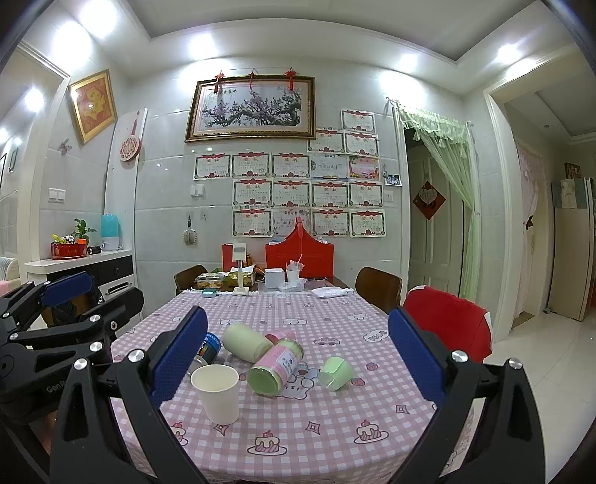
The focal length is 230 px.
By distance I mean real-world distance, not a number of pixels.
From pixel (102,257) to pixel (351,303) it is 1.5m.
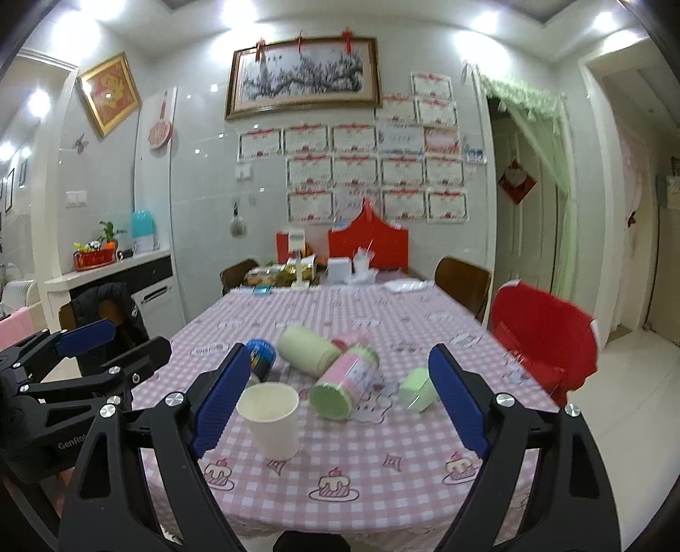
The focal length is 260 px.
From pixel (252,169) to pixel (502,178) it is 2.2m.
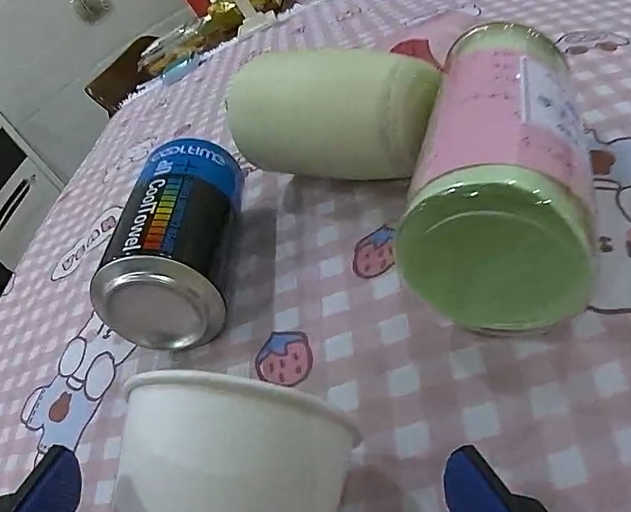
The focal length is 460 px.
From pixel (333,305) to pixel (455,105) it is 0.1m.
